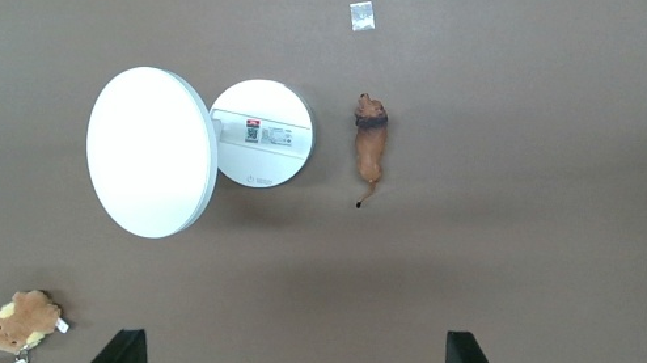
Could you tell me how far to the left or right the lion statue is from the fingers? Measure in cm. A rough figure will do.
5 right

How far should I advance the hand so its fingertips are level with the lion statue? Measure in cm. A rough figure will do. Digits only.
36

